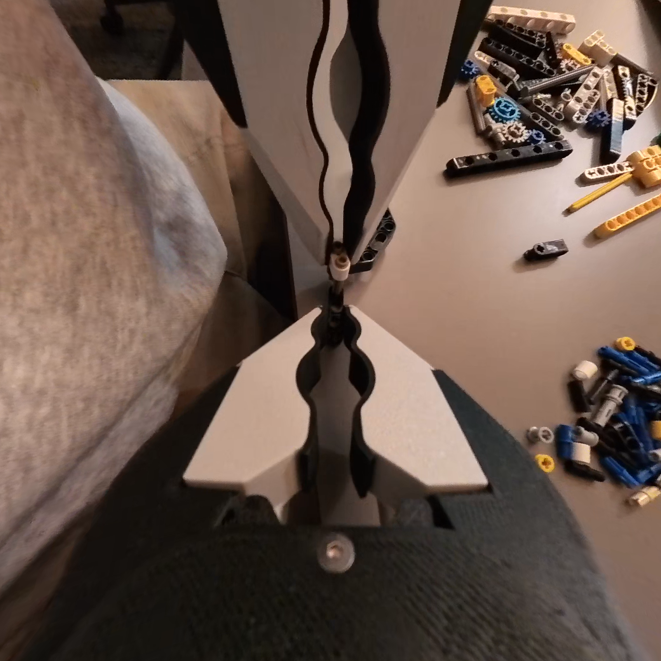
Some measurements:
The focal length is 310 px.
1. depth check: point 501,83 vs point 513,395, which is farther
point 501,83
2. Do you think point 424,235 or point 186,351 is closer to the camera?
point 186,351
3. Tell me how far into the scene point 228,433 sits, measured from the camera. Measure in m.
0.074
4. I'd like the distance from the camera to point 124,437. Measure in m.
0.122
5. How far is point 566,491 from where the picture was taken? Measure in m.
0.142
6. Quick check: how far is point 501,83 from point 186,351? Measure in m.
0.262
